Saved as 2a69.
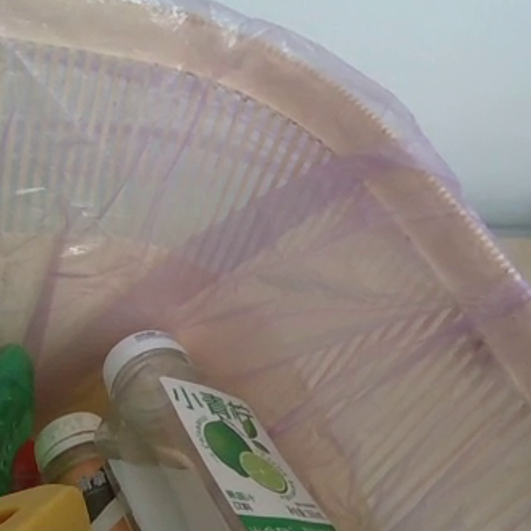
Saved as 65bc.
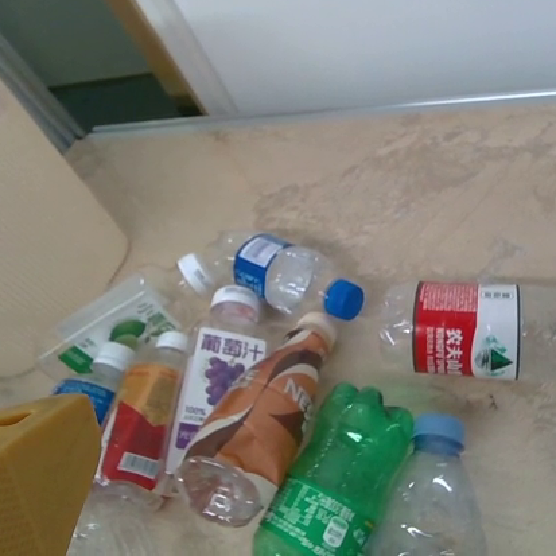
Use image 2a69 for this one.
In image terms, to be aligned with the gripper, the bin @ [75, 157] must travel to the right.
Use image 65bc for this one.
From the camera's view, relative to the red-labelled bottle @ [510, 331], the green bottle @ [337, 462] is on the left.
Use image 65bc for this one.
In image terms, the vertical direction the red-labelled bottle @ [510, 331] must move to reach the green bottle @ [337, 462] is down.
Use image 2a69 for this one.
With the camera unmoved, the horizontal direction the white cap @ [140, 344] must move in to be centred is right.
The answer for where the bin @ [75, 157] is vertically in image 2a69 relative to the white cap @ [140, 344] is up.
